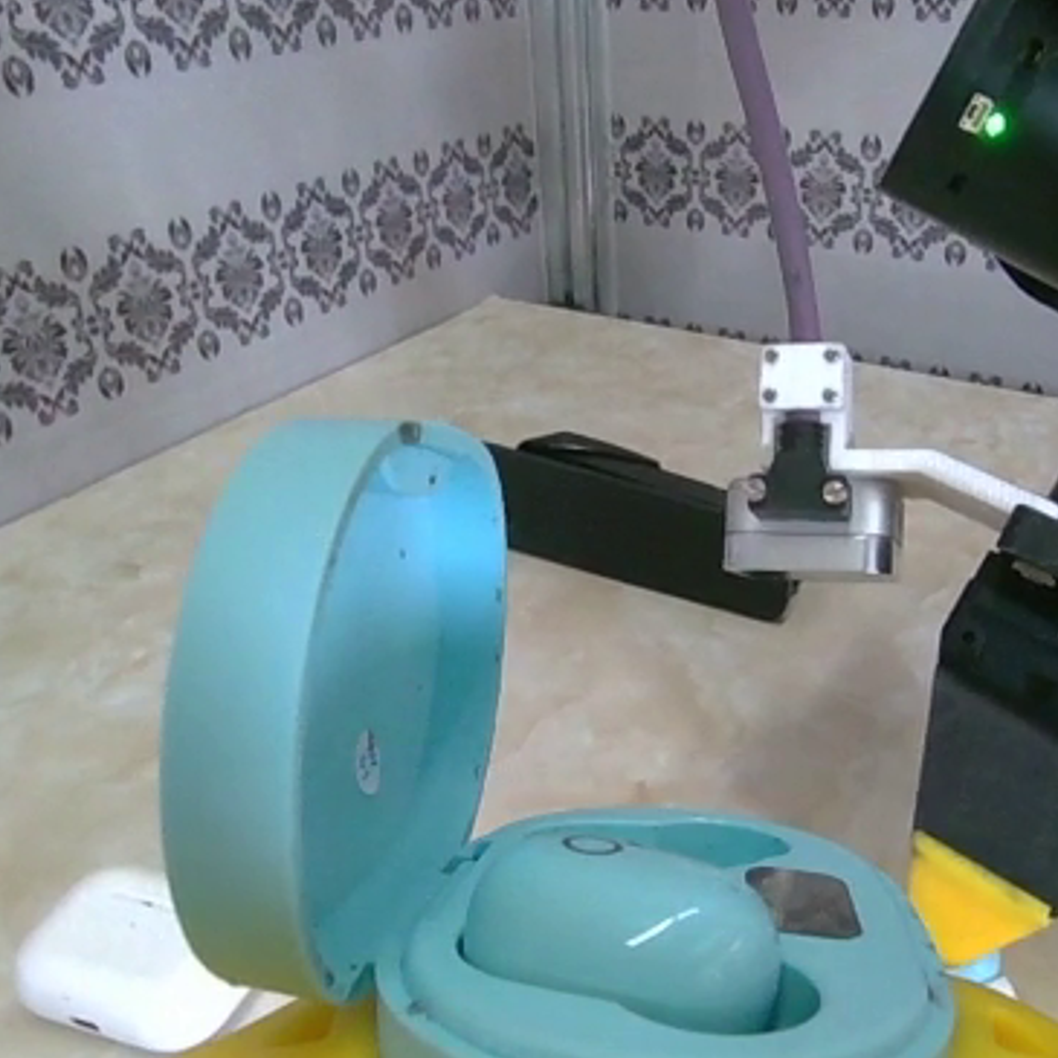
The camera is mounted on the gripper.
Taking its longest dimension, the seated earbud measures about 2.1 cm.
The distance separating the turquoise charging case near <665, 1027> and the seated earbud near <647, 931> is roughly 0.6 cm.
